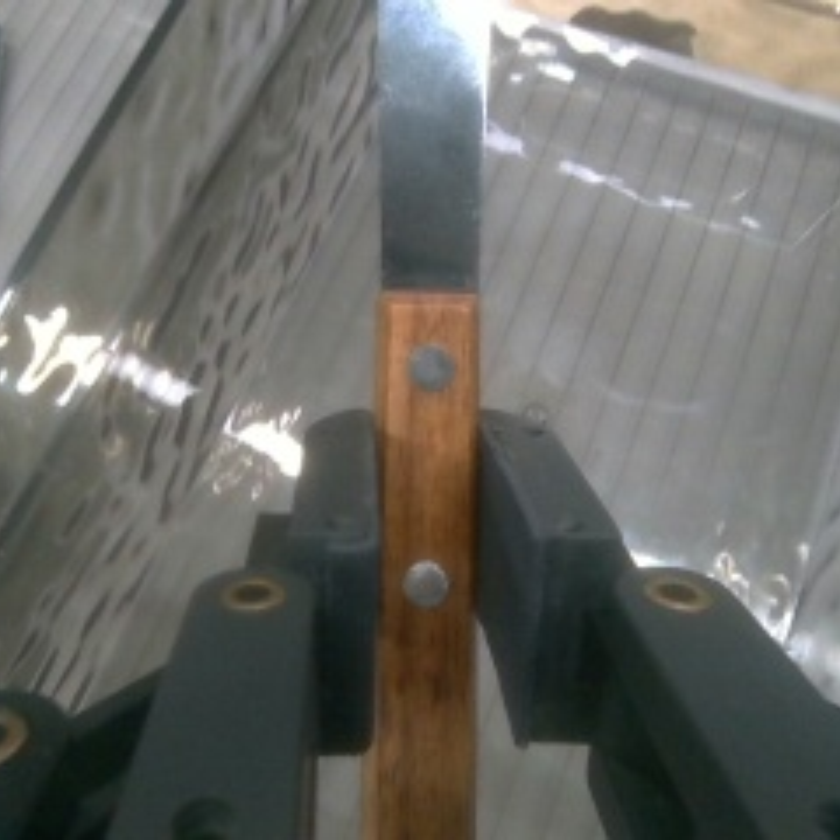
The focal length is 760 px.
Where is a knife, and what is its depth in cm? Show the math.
Pixel: (428, 435)
Edges: (376, 419), (478, 420)
Size in pixels = sqrt((478 - 376)^2 + (420 - 419)^2) = 102 px
Physical size: about 1.1 cm
Depth = focal length * physical size / size in pixels = 760 * 1.1 / 102 = 8.2 cm
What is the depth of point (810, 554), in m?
0.188
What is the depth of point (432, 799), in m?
0.083
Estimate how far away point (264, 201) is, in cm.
16.9
